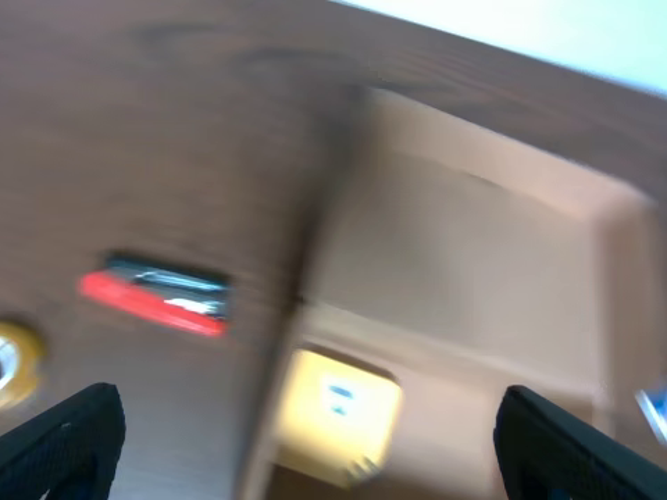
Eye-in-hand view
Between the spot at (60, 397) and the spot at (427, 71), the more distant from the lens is the spot at (427, 71).
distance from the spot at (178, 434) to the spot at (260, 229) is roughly 16.4 centimetres
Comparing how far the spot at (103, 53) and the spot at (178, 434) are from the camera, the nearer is the spot at (178, 434).
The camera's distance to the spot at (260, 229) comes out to 36.5 centimetres.
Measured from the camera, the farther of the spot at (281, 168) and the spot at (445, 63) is the spot at (445, 63).
